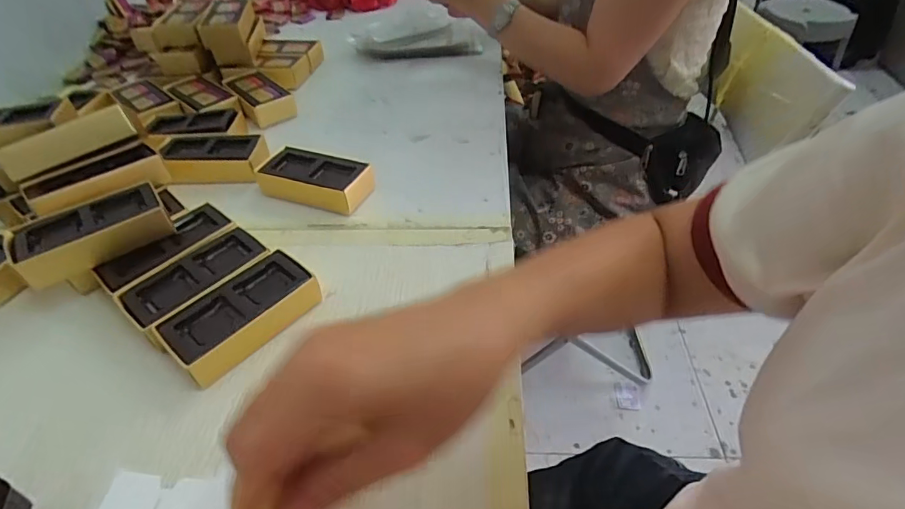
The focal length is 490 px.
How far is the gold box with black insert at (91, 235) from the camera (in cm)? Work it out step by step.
Endpoints: (12, 266), (167, 212)
Real span ~ 14.5 cm
Apparent span = sqrt((167 - 12)**2 + (266 - 212)**2) = 164 px
Distance from the camera = focal length * real span / apparent span = 490 * 14.5 / 164 = 43.3 cm
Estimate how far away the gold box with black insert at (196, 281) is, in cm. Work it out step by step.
Endpoints: (132, 321), (244, 231)
Real span ~ 12.5 cm
Apparent span = sqrt((244 - 132)**2 + (321 - 231)**2) = 144 px
Distance from the camera = focal length * real span / apparent span = 490 * 12.5 / 144 = 42.5 cm
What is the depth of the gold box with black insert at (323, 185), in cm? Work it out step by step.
Endpoints: (258, 168), (371, 193)
Real span ~ 12.5 cm
Apparent span = sqrt((371 - 258)**2 + (193 - 168)**2) = 116 px
Distance from the camera = focal length * real span / apparent span = 490 * 12.5 / 116 = 52.8 cm
